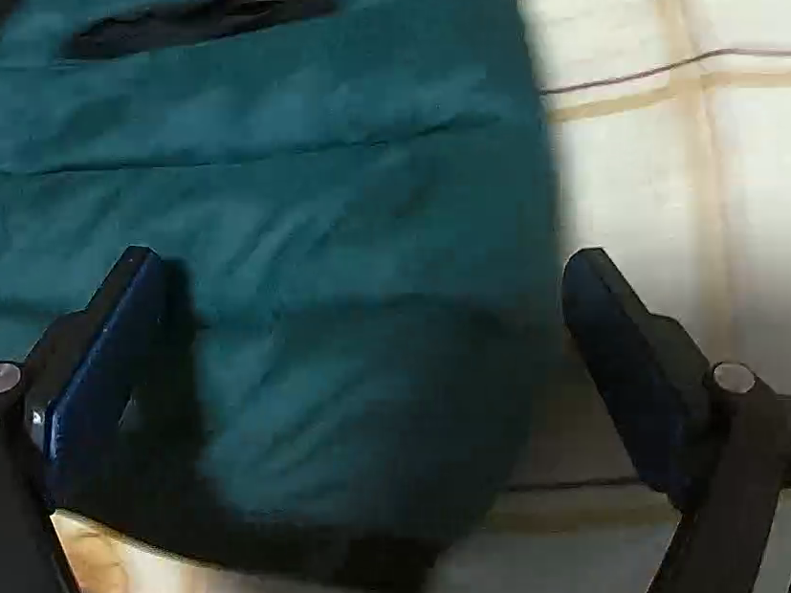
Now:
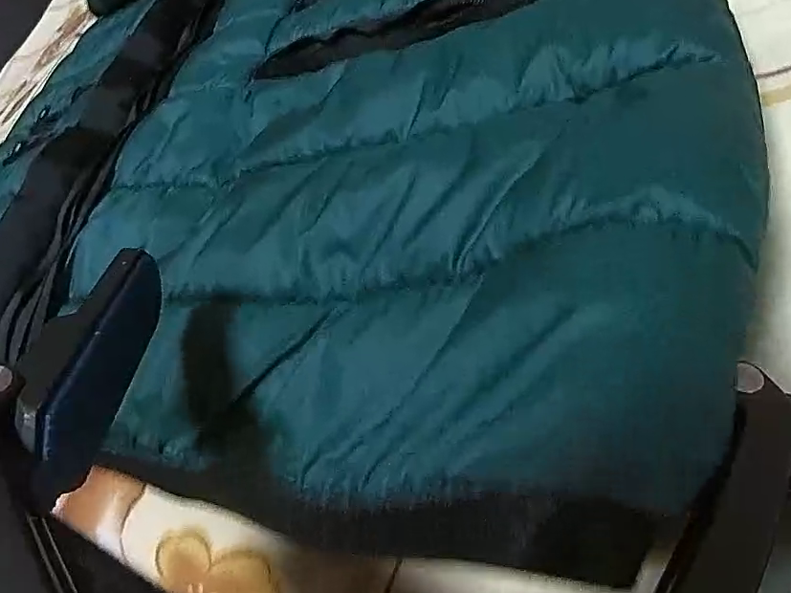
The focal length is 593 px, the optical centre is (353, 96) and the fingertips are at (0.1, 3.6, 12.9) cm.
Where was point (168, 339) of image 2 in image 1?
out of view
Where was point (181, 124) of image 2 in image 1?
out of view
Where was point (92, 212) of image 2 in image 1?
out of view
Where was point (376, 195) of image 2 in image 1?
[184, 225]
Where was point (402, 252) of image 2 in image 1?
[211, 293]
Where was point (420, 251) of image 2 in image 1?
[228, 294]
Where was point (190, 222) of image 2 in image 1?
[1, 221]
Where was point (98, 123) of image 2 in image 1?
out of view
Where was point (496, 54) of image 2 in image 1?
[300, 70]
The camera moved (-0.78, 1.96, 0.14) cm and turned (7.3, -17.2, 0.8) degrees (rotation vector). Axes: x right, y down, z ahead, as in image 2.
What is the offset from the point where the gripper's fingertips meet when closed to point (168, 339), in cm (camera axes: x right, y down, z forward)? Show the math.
Same point in image 1: out of view, so can't triangulate
Depth by eye ~ 13.0 cm
Right of the camera ~ -4.5 cm
Down from the camera ~ 5.9 cm
Offset = (right, down, depth) - fingertips = (-4.5, 5.9, 13.0) - (0.1, 3.6, 12.9) = (-4.6, 2.3, 0.1) cm
If I closed now, would that point be between the fingertips? no
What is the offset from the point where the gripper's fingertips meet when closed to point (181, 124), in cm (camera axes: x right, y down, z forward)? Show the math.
Same point in image 1: out of view, so can't triangulate
Depth by eye ~ 21.0 cm
Right of the camera ~ -6.3 cm
Down from the camera ~ 1.0 cm
Offset = (right, down, depth) - fingertips = (-6.3, 1.0, 21.0) - (0.1, 3.6, 12.9) = (-6.4, -2.6, 8.1) cm
If I closed now, would that point be between the fingertips? no
